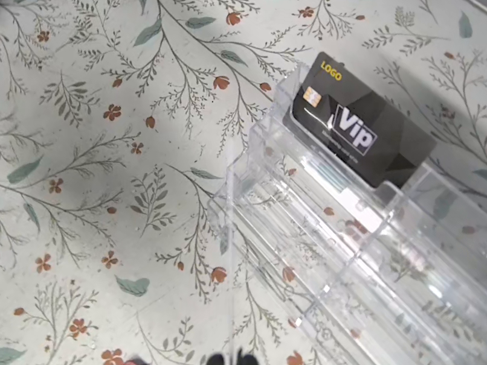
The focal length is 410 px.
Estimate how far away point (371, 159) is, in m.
0.246
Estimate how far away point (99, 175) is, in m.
0.356
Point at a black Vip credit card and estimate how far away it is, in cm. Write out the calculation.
Pixel: (354, 121)
Opposite edges: (303, 81), (413, 171)
Apparent size = sqrt((413 - 303)^2 + (171 - 81)^2) = 142 px
Actual size: about 8.4 cm
Depth = focal length * actual size / apparent size = 410 * 8.4 / 142 = 24.3 cm
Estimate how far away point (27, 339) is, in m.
0.303
